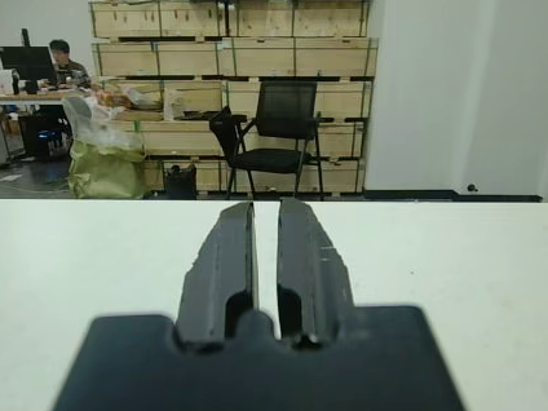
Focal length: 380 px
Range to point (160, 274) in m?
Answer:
0.38
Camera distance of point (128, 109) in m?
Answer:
2.72
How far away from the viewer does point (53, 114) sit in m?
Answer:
3.68
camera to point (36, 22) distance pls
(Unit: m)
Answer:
3.91
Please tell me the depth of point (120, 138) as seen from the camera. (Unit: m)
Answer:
2.49
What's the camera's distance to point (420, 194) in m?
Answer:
2.61
